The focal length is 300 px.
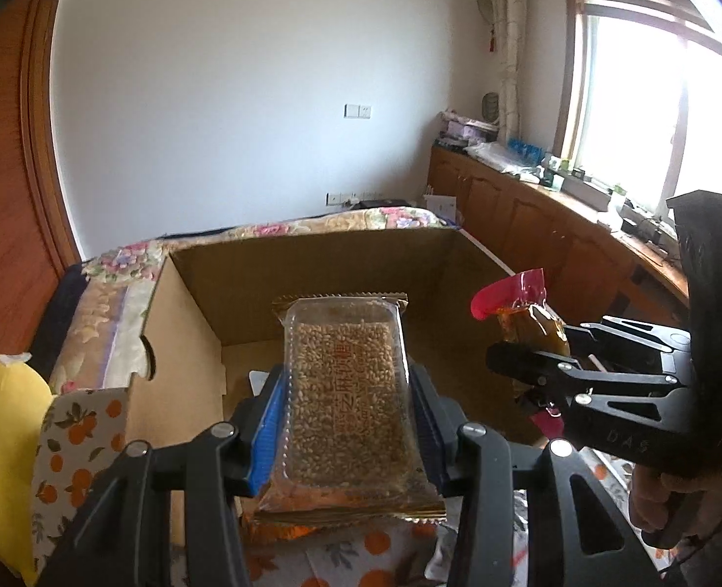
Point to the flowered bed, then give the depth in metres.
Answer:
[122,284], 0.710 metres

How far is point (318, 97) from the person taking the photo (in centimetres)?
151.3

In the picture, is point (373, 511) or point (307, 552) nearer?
point (373, 511)

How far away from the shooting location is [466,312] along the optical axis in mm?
322

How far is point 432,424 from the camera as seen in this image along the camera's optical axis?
0.268 ft

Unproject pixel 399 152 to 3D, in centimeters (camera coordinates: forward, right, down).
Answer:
(191.6, 27.4, -97.0)

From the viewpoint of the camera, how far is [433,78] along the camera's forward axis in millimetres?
1638

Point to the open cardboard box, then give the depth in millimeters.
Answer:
(313, 259), 286 millimeters

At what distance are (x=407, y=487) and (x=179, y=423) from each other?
6.21 inches

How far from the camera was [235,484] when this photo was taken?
0.060m

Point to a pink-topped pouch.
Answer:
(515,308)

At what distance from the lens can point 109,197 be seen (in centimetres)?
131.1

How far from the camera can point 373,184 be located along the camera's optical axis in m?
1.998

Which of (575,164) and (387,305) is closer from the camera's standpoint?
(387,305)

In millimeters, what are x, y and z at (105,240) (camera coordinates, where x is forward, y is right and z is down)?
(1440, -1681, -355)

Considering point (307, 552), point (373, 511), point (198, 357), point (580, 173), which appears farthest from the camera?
point (580, 173)

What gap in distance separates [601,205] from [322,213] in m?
1.758

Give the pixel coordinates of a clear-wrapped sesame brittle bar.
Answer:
(345, 387)

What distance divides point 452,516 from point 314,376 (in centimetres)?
19.5

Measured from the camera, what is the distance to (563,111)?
1246mm

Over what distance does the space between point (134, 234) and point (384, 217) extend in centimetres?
159.2
